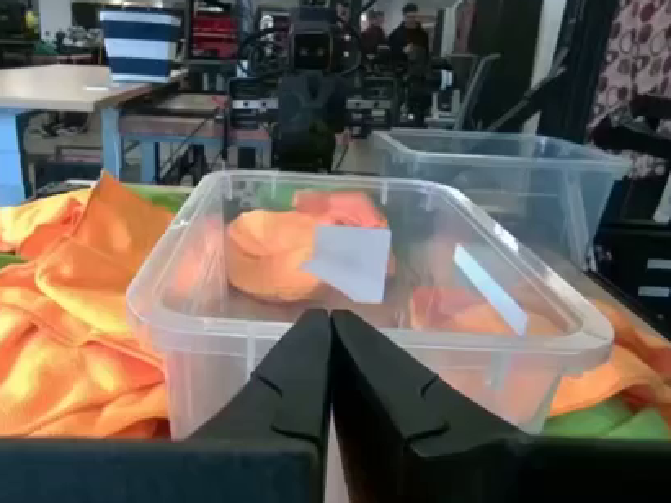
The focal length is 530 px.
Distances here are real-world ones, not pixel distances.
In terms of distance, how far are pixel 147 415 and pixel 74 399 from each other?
52 millimetres

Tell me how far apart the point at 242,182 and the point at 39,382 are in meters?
0.197

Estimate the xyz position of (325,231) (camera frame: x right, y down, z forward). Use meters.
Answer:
(-0.009, -0.016, 0.416)

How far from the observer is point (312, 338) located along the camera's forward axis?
88 mm

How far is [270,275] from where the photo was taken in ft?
1.387

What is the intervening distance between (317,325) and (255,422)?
1.34 inches

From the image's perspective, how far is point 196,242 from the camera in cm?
28.9

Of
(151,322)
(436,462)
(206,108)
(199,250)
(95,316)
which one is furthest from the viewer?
(206,108)

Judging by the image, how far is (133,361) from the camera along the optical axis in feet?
1.163

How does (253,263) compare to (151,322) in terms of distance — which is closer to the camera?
(151,322)

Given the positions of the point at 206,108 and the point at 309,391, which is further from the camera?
the point at 206,108

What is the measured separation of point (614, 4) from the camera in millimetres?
702

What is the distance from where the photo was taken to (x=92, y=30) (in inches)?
159.24

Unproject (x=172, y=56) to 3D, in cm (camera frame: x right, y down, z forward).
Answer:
(-65.3, -77.8, 204.3)

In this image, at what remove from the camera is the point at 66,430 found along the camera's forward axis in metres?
0.297

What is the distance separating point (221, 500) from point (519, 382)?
181 millimetres

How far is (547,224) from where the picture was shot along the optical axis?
24.21 inches

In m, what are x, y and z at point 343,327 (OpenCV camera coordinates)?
(0.001, 0.013, 0.095)

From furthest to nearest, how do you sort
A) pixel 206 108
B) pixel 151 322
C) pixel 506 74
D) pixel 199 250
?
pixel 506 74 > pixel 206 108 > pixel 199 250 > pixel 151 322

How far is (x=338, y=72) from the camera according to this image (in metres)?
0.601

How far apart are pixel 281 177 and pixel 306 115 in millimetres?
160

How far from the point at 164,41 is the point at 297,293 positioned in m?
1.907
